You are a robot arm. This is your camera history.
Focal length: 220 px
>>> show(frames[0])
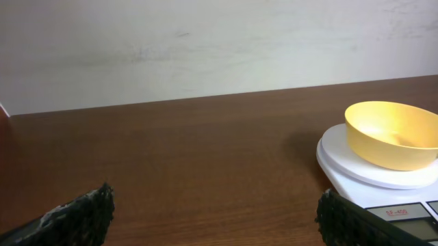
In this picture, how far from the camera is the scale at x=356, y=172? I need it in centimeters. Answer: Depth: 28.7 cm.
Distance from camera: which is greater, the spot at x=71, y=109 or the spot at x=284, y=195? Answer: The spot at x=71, y=109.
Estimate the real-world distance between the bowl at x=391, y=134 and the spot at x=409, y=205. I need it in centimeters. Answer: Somewhere around 12.0 cm.
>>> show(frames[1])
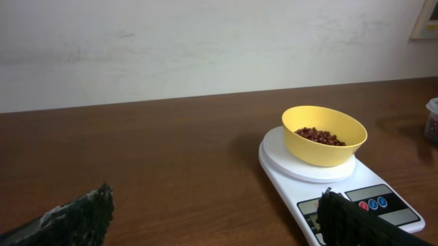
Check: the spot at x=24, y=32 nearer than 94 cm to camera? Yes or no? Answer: Yes
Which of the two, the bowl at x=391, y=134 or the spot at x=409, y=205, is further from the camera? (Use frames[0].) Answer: The bowl at x=391, y=134 is deeper.
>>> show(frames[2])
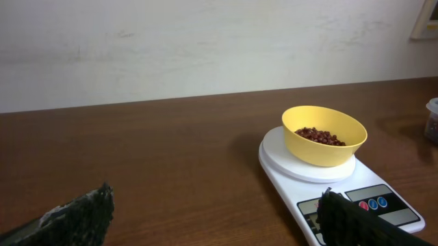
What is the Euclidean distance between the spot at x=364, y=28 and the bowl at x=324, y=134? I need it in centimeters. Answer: Best guess: 49.3 cm.
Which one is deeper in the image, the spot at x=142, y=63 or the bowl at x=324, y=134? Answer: Probably the spot at x=142, y=63.
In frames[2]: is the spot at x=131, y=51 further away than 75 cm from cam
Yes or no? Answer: No
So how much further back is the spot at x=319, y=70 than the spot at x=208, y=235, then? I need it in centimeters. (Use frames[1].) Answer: The spot at x=319, y=70 sits 42.5 cm further back.
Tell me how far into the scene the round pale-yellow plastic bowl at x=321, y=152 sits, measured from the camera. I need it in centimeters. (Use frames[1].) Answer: 29.4 cm or so.
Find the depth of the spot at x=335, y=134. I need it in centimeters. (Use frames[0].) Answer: Its depth is about 35.7 cm.
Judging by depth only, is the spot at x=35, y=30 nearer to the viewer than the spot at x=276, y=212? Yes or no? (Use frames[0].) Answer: No
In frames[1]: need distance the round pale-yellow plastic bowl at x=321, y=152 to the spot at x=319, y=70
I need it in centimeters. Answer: It's about 48.1 cm.
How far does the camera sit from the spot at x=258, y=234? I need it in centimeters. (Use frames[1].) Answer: Depth: 26.7 cm.
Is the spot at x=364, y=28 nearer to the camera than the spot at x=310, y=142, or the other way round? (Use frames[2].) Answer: The nearer one is the spot at x=310, y=142.
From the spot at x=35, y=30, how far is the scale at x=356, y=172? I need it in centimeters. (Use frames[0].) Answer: I get 71.5 cm.
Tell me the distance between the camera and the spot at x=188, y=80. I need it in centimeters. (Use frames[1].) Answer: The depth is 60.6 cm.
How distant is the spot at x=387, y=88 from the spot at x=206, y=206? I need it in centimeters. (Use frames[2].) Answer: About 72.0 cm apart.
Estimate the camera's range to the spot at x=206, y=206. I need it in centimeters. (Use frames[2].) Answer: The camera is 30.4 cm from the spot at x=206, y=206.
